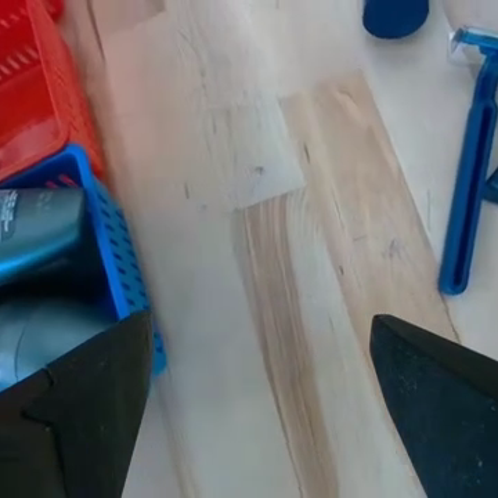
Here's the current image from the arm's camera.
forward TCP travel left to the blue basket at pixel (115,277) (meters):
0.067
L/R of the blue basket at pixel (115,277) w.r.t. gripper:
left
